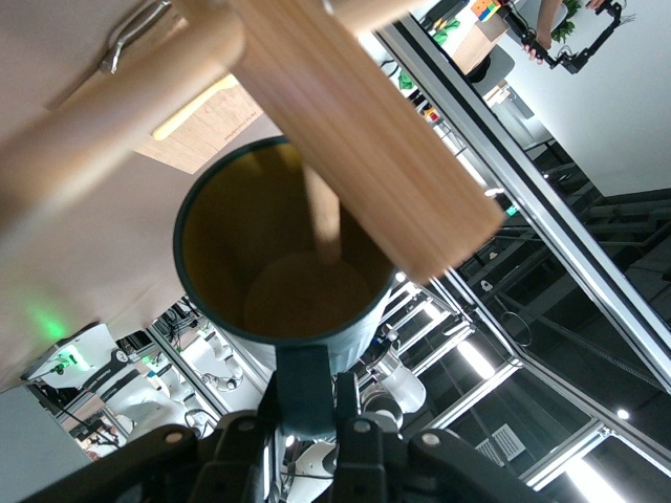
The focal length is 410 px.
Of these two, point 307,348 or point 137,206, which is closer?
point 307,348

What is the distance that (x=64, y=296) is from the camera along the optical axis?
0.786m

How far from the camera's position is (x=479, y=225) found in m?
0.075

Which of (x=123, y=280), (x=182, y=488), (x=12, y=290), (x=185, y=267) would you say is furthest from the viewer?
(x=123, y=280)

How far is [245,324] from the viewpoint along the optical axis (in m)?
0.188

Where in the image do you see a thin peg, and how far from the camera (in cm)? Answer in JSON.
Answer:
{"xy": [323, 216], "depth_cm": 15.0}

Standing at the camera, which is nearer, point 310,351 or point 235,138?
point 310,351

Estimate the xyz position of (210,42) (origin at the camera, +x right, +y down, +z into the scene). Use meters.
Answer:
(-0.022, -0.037, 0.070)

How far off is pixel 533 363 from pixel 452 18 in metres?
1.284

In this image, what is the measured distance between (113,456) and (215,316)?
44 mm

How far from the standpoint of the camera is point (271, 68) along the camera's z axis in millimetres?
78

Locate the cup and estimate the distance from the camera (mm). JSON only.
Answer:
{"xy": [282, 263], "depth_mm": 202}

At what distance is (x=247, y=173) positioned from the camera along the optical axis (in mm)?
153

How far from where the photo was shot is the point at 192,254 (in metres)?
0.141

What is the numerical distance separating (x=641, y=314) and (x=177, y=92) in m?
0.664

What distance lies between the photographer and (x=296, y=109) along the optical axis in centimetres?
7.9

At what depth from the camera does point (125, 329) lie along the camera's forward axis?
1469 millimetres

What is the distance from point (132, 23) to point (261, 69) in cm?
37.4

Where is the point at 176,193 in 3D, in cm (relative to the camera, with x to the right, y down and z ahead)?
(-30.3, -11.7, 75.8)
